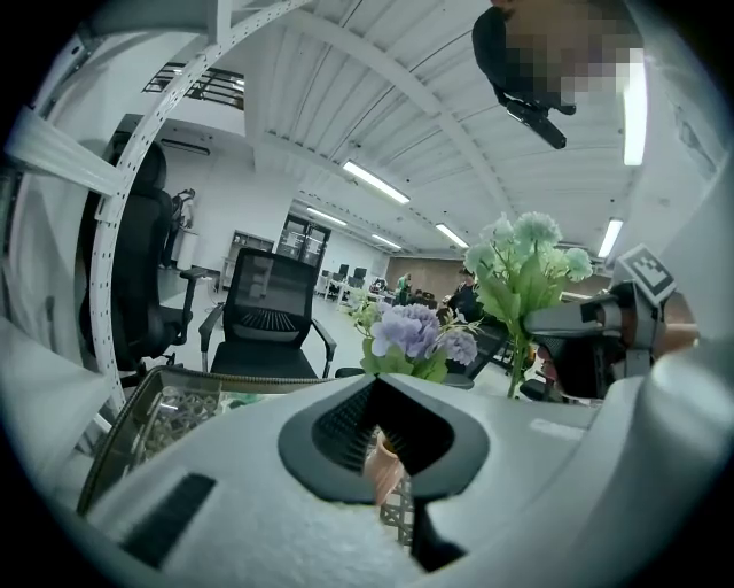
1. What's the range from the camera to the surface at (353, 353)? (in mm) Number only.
2511
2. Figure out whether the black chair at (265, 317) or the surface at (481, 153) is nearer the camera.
black chair at (265, 317)
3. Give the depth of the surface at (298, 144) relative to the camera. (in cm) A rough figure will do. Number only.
228
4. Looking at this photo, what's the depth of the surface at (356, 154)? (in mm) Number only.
2366
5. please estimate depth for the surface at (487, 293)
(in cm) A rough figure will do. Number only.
19
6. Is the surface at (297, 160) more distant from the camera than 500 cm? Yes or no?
no
